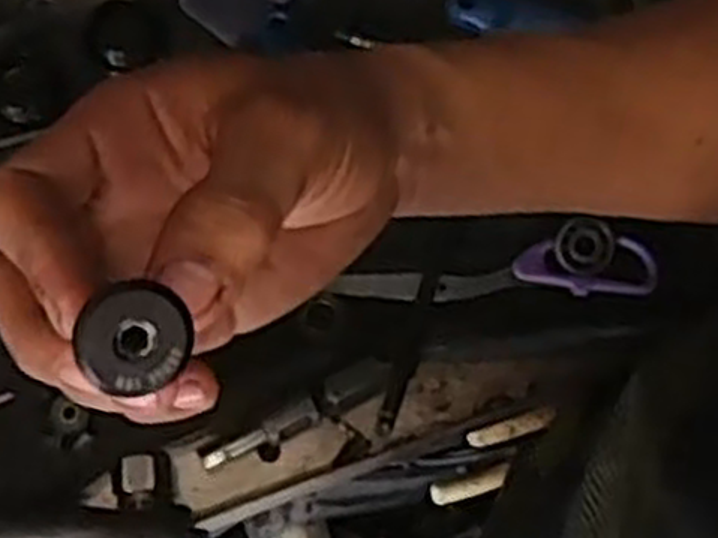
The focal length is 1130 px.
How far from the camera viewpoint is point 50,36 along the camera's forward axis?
611mm

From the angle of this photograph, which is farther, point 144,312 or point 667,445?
point 667,445

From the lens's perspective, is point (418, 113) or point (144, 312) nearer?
point (144, 312)

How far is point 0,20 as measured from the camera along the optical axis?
0.620 m

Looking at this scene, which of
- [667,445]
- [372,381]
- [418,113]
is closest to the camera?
[418,113]

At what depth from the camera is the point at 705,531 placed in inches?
13.76

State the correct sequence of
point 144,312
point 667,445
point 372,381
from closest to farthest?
point 144,312
point 667,445
point 372,381

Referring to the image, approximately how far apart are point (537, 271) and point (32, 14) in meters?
0.316

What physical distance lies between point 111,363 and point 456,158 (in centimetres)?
15.4

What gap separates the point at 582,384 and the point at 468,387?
0.184 feet

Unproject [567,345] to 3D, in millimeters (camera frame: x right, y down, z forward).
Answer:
(102, 37, 576)

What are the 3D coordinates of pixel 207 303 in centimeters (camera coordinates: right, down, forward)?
(-3.6, 0.8, 26.9)

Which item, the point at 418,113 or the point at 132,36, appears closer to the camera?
the point at 418,113

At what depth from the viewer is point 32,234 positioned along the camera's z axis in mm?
262

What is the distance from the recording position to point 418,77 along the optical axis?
1.151 feet

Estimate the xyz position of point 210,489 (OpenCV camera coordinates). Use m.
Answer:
(-0.071, 0.104, 0.549)

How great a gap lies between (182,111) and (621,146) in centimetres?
16.2

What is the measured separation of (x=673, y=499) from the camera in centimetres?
36.8

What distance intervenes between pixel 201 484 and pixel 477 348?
15.1 cm

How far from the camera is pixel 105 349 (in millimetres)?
250

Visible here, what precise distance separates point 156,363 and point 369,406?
318 millimetres

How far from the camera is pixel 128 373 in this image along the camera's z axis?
0.827ft

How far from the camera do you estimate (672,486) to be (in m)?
0.373
